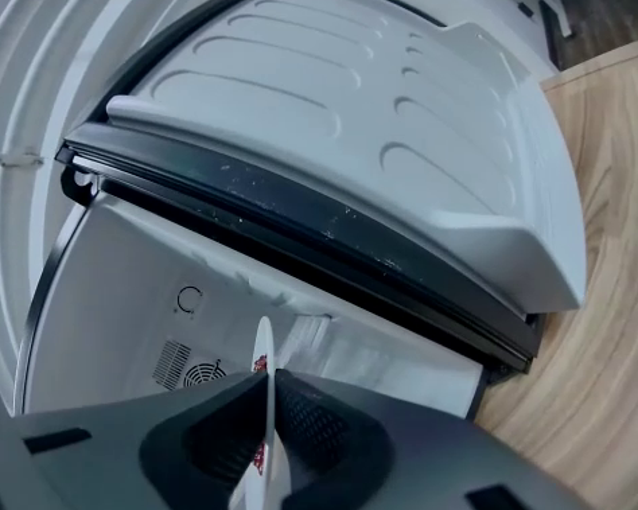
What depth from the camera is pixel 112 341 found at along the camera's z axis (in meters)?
0.167

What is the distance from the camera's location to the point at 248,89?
116 millimetres

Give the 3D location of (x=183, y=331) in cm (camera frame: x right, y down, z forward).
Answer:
(-22.3, 12.9, 27.6)

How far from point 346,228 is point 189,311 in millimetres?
313

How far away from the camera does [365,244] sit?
0.102 m

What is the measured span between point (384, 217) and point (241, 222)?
7.6 centimetres

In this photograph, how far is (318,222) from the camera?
9.8 cm

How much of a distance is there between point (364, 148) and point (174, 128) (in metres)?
0.117

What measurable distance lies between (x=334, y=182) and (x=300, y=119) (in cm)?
5.8

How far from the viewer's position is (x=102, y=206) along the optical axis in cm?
11.5

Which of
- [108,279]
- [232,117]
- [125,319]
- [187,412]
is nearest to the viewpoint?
[187,412]

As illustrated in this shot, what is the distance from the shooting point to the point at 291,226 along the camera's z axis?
0.322 ft

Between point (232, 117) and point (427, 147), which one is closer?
point (232, 117)

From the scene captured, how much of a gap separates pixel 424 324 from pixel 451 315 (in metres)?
0.043

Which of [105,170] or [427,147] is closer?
[105,170]

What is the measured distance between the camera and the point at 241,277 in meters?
0.163

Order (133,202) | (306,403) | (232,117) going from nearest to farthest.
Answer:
(306,403) → (232,117) → (133,202)

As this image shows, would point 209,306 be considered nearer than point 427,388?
No

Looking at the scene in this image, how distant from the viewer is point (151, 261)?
20.9 centimetres

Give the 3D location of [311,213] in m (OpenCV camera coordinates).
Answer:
(-0.003, -0.020, 0.098)

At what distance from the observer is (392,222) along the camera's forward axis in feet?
0.363

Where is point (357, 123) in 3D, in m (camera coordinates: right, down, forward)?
(0.029, -0.091, 0.131)

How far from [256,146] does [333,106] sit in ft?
0.240
